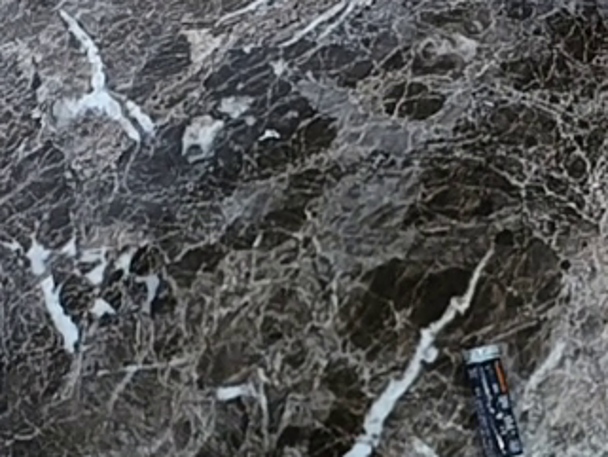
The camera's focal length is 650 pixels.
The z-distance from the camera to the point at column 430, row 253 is 19.2cm.
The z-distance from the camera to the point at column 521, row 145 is 20.1cm.
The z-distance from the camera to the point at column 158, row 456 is 18.0cm.
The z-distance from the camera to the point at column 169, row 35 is 22.3cm.
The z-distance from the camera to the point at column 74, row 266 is 19.9cm.
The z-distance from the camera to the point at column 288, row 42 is 21.8cm.
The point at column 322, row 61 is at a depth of 21.5cm.
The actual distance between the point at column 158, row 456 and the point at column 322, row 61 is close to 13.6cm.
